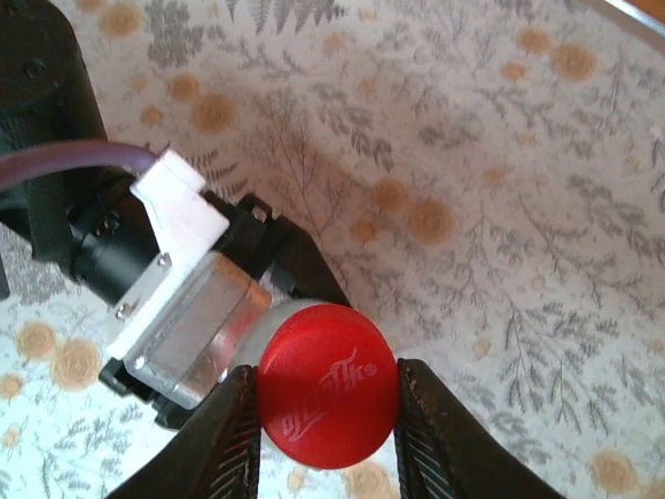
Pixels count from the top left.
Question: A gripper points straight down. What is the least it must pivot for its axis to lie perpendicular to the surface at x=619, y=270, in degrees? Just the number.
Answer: 0

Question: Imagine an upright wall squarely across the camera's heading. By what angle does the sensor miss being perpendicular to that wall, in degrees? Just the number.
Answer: 14

